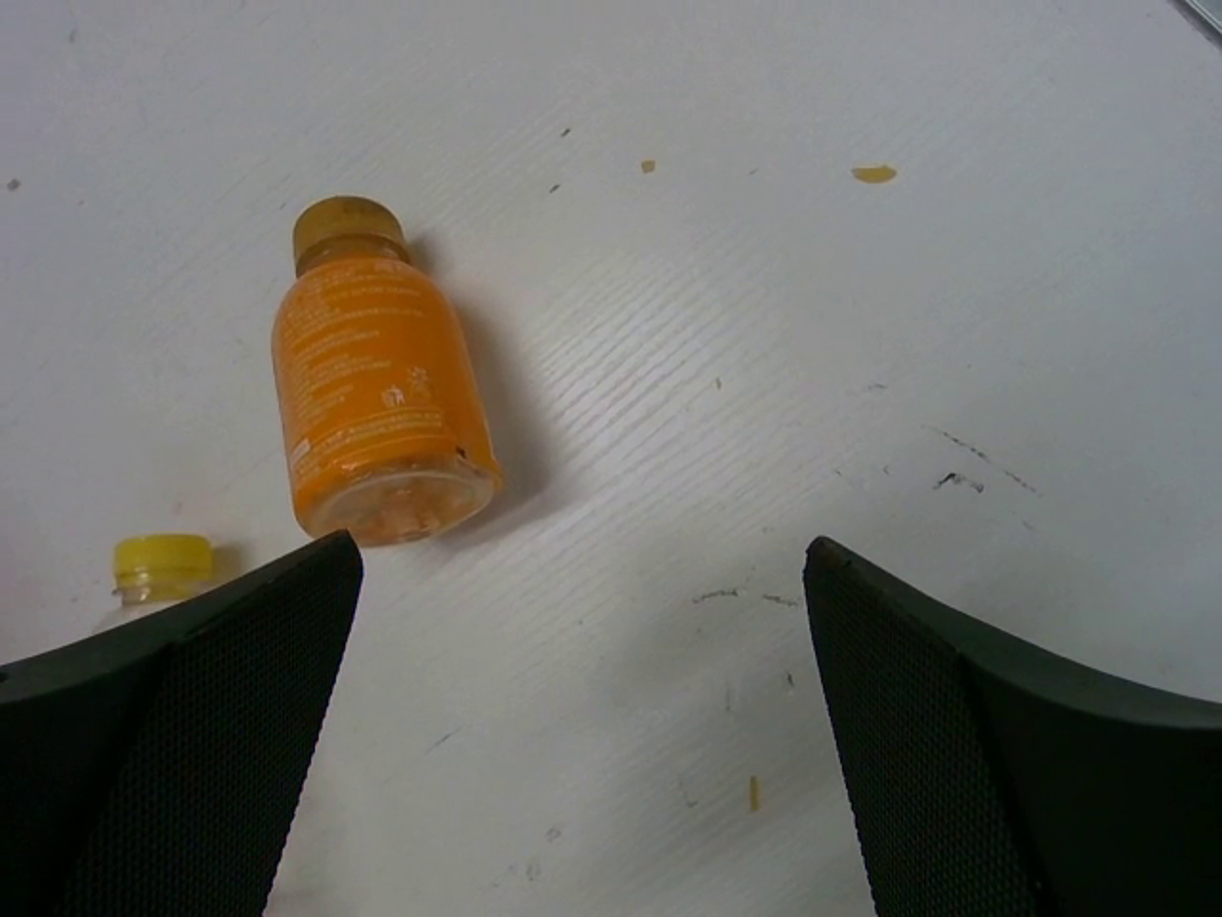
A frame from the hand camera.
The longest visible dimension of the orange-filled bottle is 4.8 inches.
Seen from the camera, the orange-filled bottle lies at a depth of 8.2 inches.
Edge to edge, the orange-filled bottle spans 2.3 inches.
